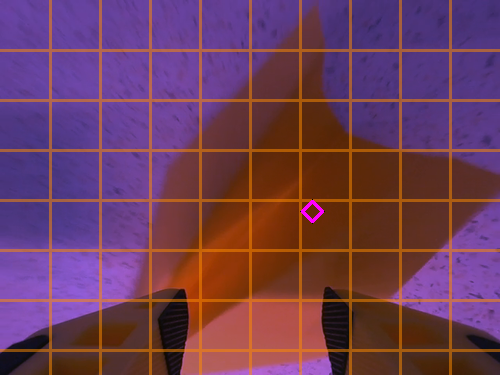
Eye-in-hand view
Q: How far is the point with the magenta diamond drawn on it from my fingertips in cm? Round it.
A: Approximately 7 cm.
